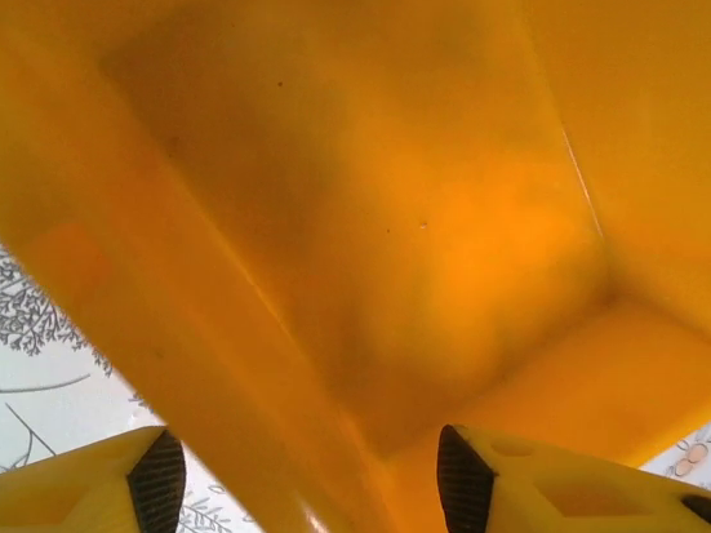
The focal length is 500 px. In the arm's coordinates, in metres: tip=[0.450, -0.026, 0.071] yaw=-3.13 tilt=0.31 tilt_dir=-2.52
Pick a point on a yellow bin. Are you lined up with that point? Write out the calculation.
Yellow bin: pixel (370, 200)
Where the gripper would land: (312, 449)
Gap right in the picture ≈ 0.030 m
Gap up in the picture ≈ 0.039 m
Picture right, in the arm's axes = (cos(yaw), sin(yaw)) = (cos(-3.13), sin(-3.13)) = (-1.000, -0.012)
Picture up, in the arm's axes = (-sin(yaw), cos(yaw)) = (0.012, -1.000)
Move = gap right · picture right + gap up · picture up = 0.030 · (-1.000, -0.012) + 0.039 · (0.012, -1.000) = (-0.030, -0.039) m
New position = tip + move = (0.450, -0.026) + (-0.030, -0.039) = (0.420, -0.065) m
Length of the move = √((-0.030)² + (-0.039)²) = 0.049 m
Lined up (within 0.02 m)? 0.049 ≥ 0.02, so no
